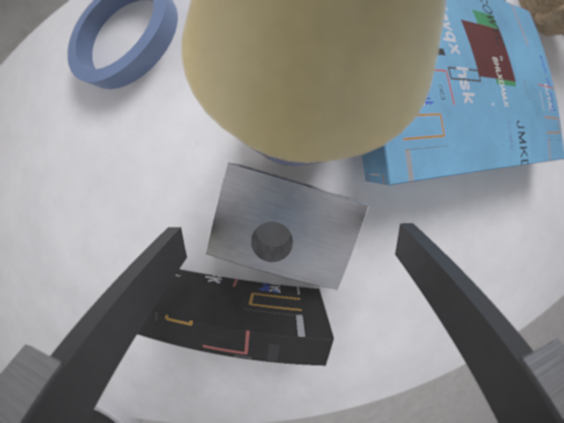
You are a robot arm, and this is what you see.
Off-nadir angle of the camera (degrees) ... 10 degrees
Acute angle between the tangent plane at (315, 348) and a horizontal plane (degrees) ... 0 degrees
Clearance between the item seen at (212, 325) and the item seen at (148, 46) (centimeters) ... 14.7cm
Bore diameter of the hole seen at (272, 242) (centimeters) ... 2.4cm
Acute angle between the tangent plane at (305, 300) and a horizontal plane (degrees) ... 90 degrees
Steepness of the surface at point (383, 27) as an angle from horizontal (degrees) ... 64 degrees
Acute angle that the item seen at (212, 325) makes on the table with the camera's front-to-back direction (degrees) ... 83 degrees
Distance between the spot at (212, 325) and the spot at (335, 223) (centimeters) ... 8.7cm
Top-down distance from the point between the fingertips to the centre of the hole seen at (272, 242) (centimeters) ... 1.3cm
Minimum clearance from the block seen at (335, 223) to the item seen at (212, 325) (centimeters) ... 1.4cm
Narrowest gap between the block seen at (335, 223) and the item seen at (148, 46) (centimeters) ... 10.2cm
